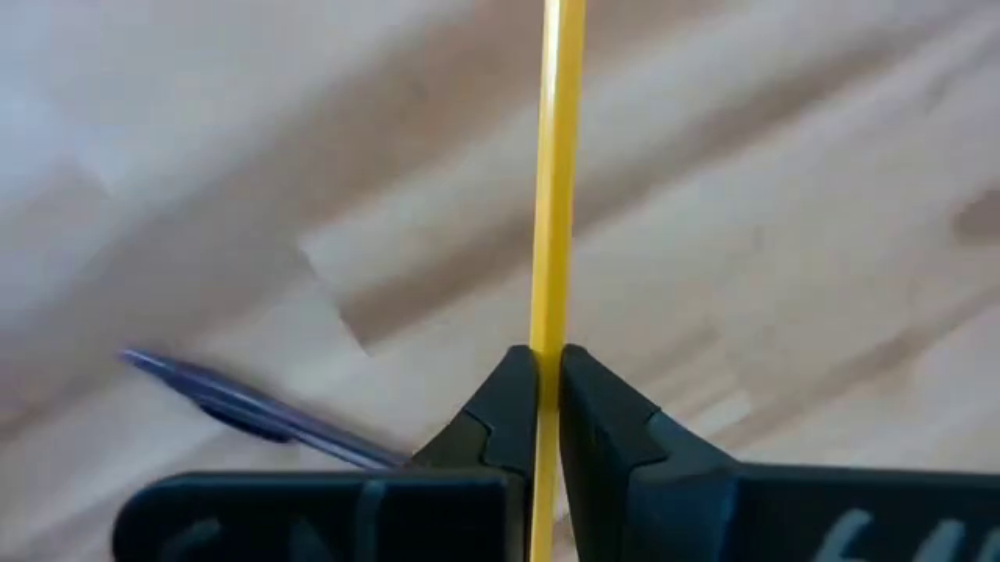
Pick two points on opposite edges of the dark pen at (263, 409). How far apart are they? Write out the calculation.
Physical span: about 1.4 cm
Edge pixels: (253, 432), (269, 397)
Apparent span = sqrt((269 - 253)^2 + (432 - 397)^2) = 38 px
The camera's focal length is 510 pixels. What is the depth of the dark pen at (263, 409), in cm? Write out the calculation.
Distance = focal length * physical span / apparent span = 510 * 1.4 / 38 = 18.8 cm
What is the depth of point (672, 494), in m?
0.05
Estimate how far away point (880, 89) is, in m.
0.17
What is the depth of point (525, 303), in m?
0.18
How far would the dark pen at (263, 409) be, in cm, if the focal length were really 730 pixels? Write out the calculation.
Distance = focal length * physical span / apparent span = 730 * 1.4 / 38 = 26.9 cm
